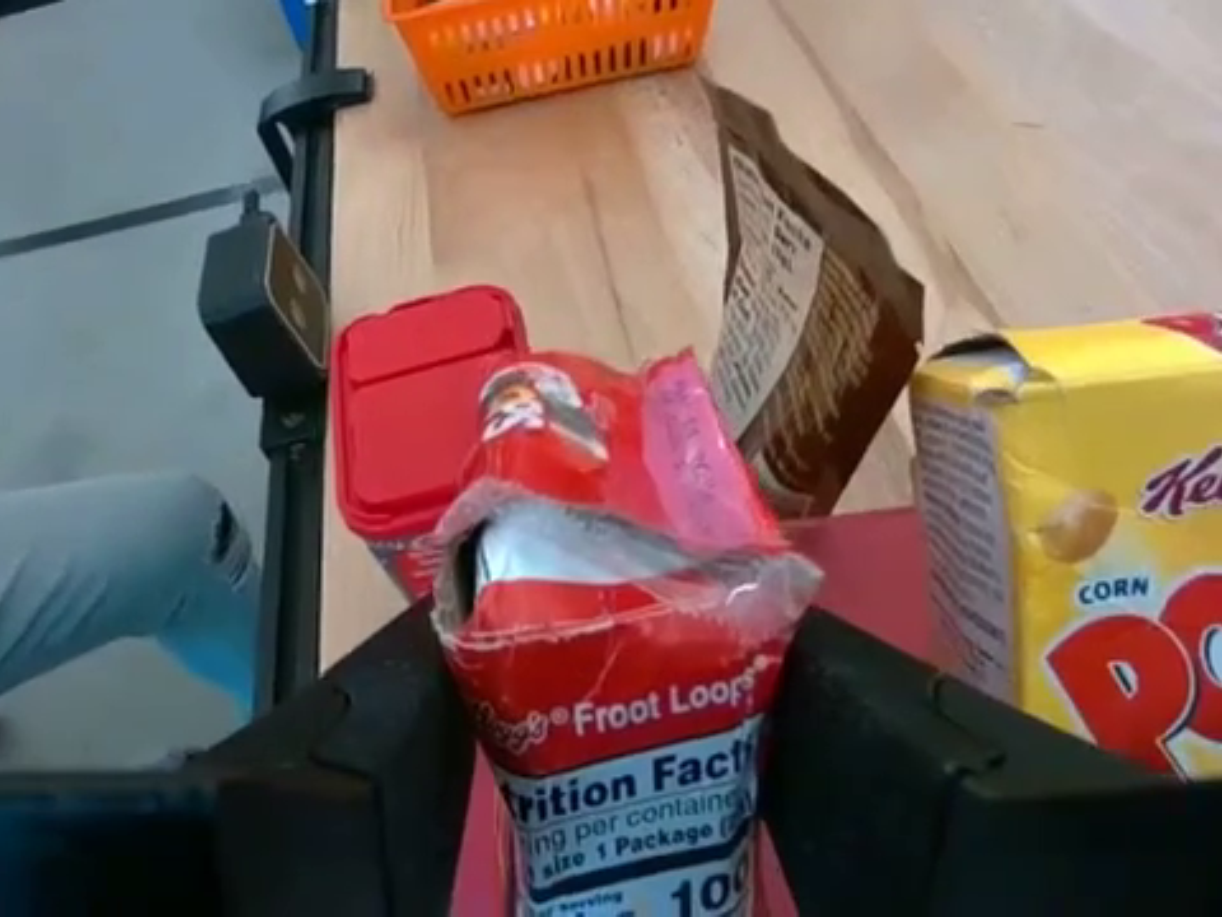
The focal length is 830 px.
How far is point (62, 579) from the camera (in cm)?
63.3
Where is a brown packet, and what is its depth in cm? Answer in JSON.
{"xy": [808, 304], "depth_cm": 15.4}
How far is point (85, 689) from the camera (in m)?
1.108
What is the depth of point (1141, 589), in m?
0.118
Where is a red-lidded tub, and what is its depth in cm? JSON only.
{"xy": [426, 408], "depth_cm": 18.4}
